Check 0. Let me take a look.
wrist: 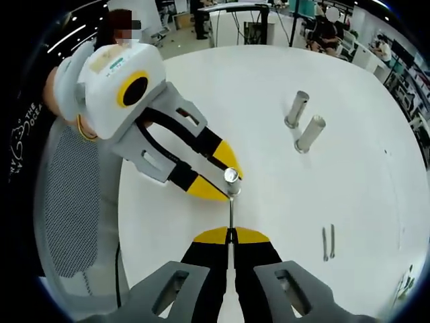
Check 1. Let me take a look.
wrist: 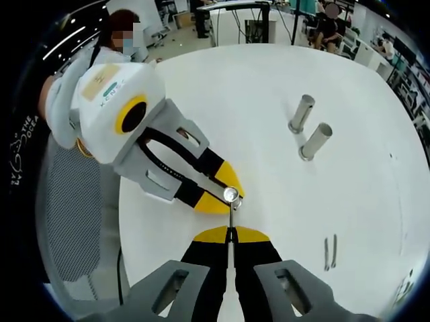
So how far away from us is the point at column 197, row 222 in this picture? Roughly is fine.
About 17 cm
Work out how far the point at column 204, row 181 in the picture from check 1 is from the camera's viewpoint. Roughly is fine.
About 19 cm
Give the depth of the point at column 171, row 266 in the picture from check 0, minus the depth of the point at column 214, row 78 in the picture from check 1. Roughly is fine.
-23 cm
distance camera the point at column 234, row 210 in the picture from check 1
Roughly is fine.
About 17 cm
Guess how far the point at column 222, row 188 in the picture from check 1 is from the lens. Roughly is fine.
About 18 cm
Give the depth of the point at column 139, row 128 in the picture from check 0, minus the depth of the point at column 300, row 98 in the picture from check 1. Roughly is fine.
-12 cm
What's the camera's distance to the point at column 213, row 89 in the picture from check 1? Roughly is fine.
About 26 cm
